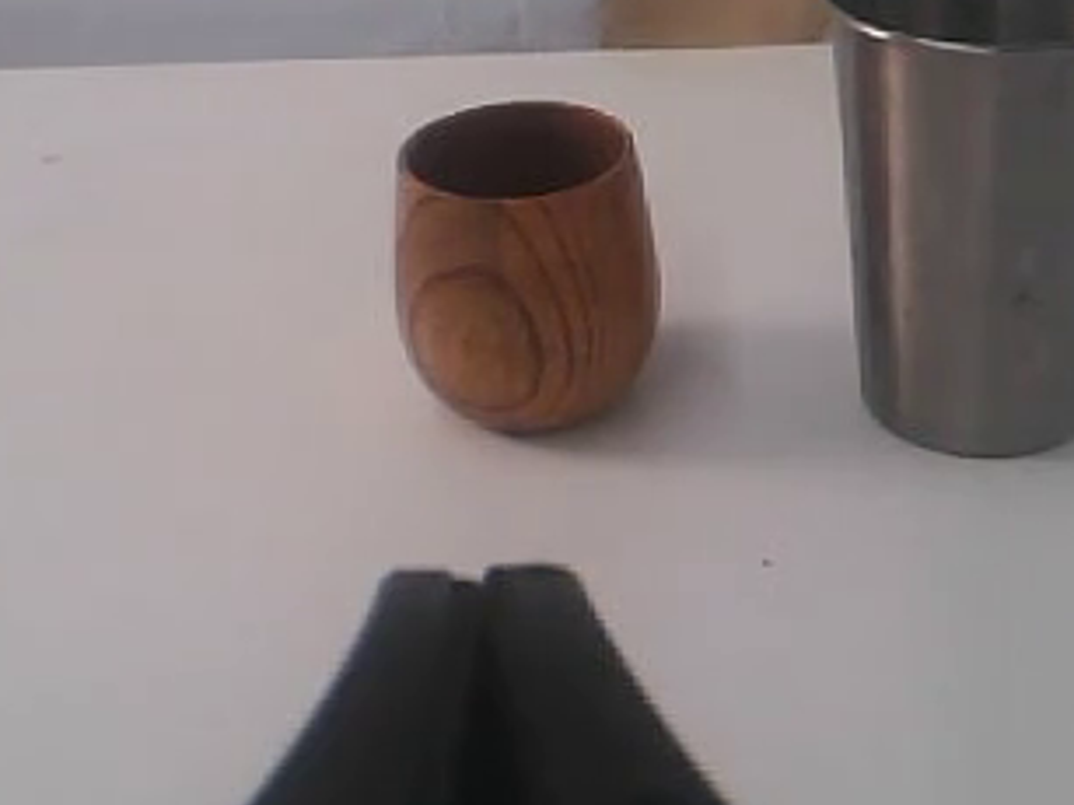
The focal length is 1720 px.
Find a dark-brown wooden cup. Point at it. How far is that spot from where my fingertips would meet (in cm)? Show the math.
Where the fingertips would meet: at (472, 665), depth ≈ 12.0 cm
Dark-brown wooden cup: at (526, 264), depth ≈ 44.3 cm
Forward = object depth − fingertip depth = 44.3 − 12.0 = 32.3 cm
Right of the fingertips ≈ 1.8 cm
Down from the fingertips ≈ -1.7 cm
Total distance = √(forward² + right² + down²) = √(32.3² + 1.8² + (-1.7)²) = 32.4 cm
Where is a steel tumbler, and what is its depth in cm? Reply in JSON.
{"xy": [1002, 187], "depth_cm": 40.8}
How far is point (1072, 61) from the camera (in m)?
0.386
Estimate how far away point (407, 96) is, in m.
0.717
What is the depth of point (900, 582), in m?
0.418
